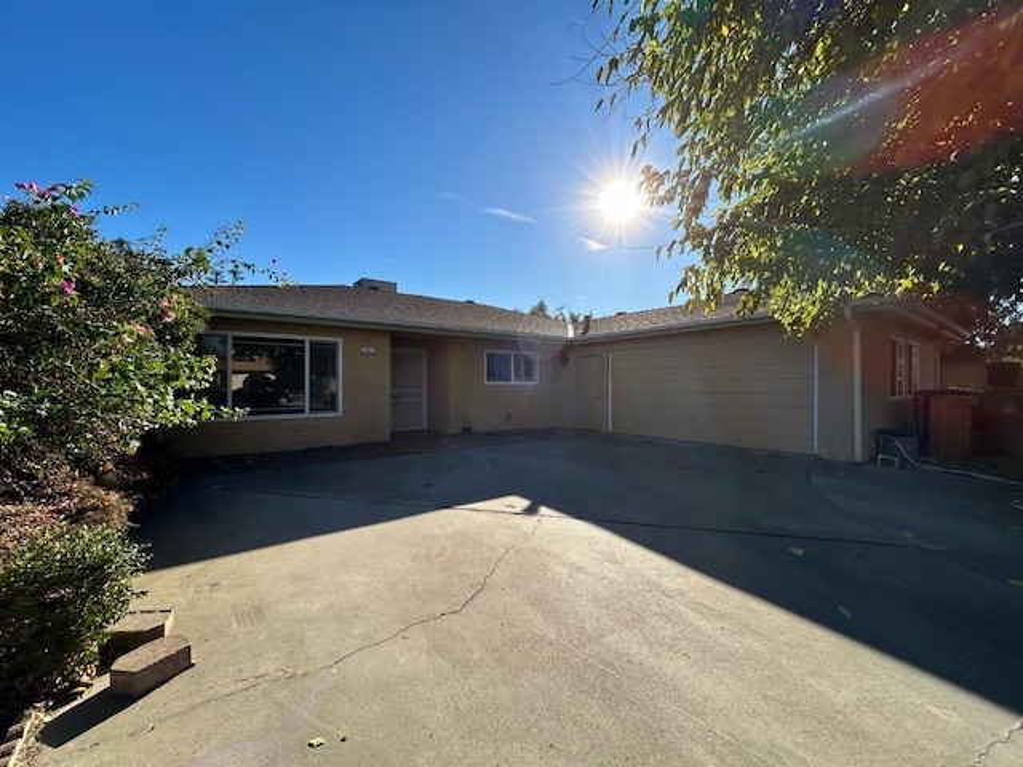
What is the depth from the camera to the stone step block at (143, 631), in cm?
253.5
